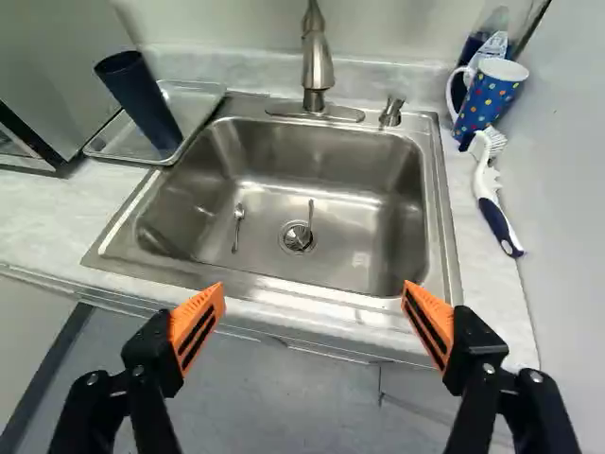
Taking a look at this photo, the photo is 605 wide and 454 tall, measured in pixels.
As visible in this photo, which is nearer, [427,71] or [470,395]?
[470,395]

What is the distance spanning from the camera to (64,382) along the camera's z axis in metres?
1.018

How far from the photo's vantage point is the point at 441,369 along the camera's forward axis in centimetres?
12.7

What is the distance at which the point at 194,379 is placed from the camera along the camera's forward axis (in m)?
1.031

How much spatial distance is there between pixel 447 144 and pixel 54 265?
0.821 meters

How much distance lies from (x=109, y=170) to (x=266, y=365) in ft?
3.168

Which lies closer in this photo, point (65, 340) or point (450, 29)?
point (450, 29)

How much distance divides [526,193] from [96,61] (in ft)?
2.983

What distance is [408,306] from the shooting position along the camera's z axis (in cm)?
17.0

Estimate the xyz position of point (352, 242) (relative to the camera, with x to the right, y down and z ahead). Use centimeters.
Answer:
(11.6, 1.7, 63.5)

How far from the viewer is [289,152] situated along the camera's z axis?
64.1 centimetres

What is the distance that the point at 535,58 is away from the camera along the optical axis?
0.392m

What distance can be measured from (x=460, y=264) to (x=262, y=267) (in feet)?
1.475

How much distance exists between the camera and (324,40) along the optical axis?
0.341 m

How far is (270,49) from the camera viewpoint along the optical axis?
57.5 cm

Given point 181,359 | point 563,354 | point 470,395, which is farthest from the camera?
point 563,354

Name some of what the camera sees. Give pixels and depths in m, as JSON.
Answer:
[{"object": "dark blue cup", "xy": [142, 101], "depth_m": 0.429}, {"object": "faucet", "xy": [317, 68], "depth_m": 0.327}, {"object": "dotted blue mug", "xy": [487, 96], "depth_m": 0.420}, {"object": "sink", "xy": [378, 189], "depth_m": 0.659}, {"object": "brush", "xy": [492, 203], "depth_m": 0.396}, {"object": "metal tray", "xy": [101, 142], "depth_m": 0.527}]

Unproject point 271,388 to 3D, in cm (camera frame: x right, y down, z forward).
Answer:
(-17.4, 68.1, 101.1)
